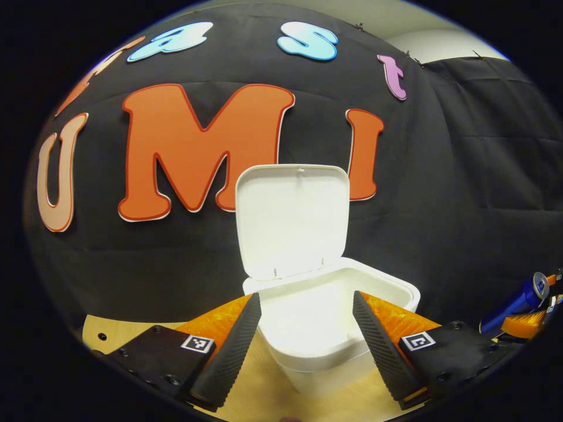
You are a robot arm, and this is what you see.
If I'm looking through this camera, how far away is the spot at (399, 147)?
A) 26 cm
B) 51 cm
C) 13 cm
B
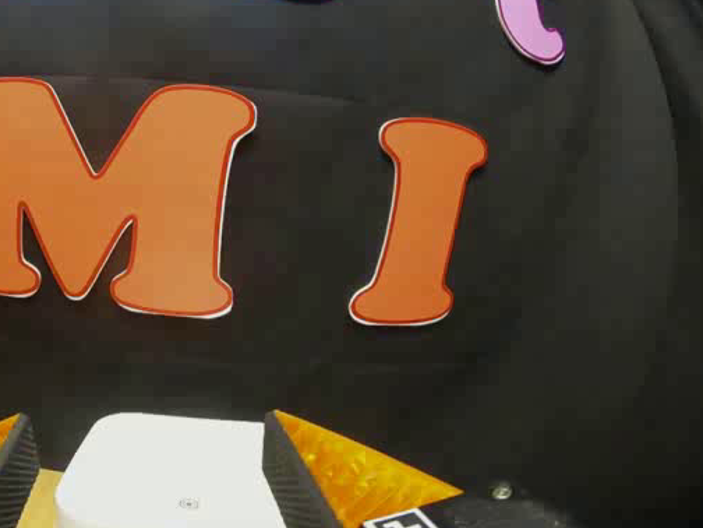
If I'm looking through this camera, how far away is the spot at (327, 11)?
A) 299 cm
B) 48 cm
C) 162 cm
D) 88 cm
B
